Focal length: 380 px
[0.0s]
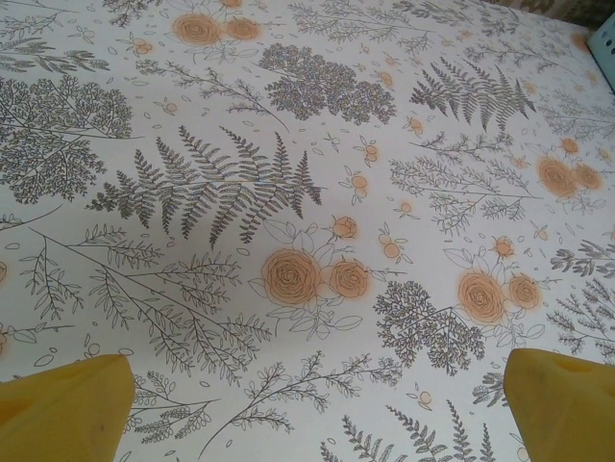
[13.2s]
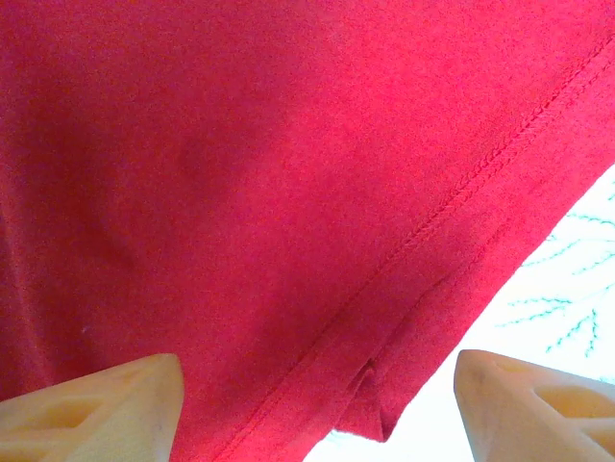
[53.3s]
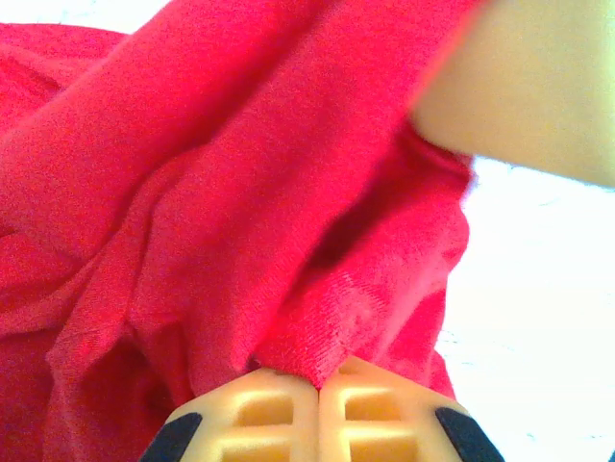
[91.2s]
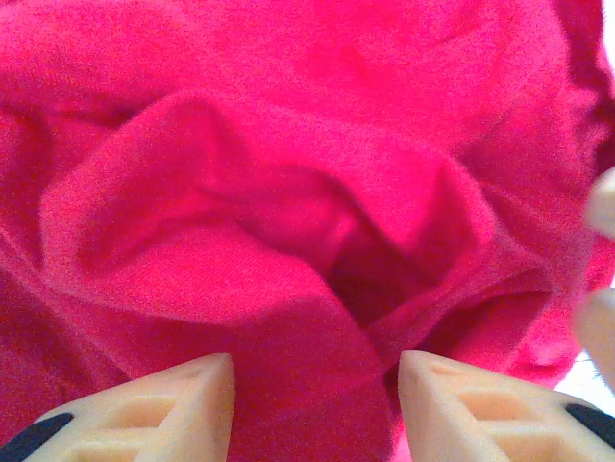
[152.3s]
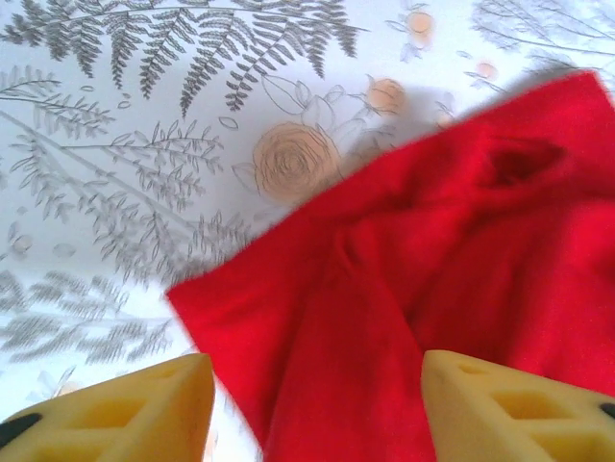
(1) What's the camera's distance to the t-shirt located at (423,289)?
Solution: 0.149 metres.
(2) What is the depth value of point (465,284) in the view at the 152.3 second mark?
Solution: 0.139 metres.
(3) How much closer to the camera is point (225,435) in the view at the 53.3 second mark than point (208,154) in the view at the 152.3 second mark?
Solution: 0.112 metres.
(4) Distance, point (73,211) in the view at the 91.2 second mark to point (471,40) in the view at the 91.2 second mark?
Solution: 0.164 metres.
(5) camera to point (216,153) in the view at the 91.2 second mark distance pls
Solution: 0.092 metres.
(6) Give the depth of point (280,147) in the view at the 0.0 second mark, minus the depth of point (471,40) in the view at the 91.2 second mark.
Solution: 0.136 metres.
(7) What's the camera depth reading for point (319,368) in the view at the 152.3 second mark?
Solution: 0.142 metres.
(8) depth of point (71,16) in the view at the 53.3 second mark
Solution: 0.278 metres.
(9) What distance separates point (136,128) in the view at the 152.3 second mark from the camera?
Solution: 0.166 metres.
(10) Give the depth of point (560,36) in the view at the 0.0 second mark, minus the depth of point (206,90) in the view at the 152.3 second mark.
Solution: 0.318 metres.
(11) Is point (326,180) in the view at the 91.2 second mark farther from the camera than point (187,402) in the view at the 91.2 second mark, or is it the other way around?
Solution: Point (326,180) in the view at the 91.2 second mark.
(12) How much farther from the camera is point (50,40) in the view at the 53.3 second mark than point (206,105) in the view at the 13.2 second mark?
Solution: 0.124 metres.
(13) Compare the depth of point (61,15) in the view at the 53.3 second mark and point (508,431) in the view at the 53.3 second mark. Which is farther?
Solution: Point (61,15) in the view at the 53.3 second mark.
